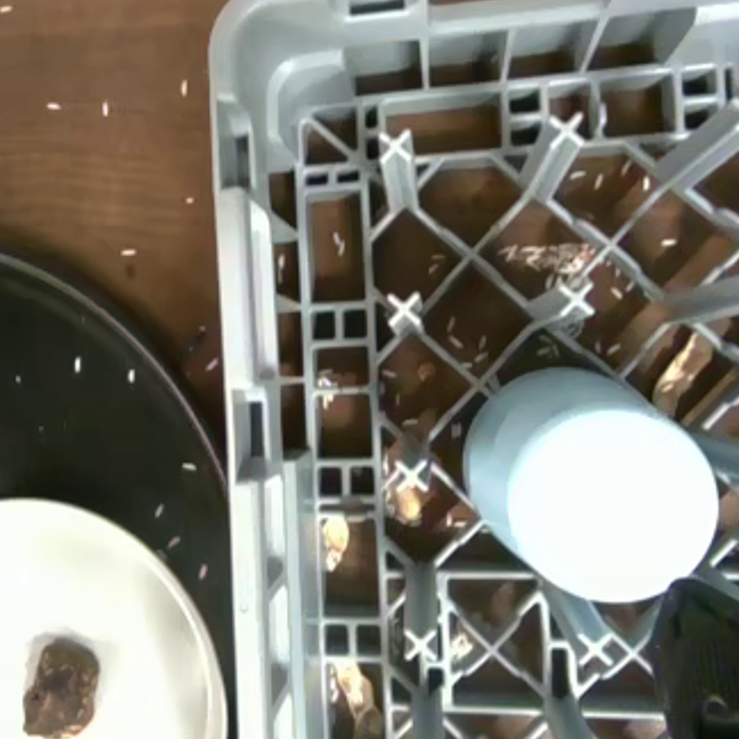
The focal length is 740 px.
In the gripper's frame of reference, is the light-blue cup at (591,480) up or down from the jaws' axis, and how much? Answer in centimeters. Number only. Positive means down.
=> +5
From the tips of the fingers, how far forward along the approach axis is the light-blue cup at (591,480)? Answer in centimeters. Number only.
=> 10
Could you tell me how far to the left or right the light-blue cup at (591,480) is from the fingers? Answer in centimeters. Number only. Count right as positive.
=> +9
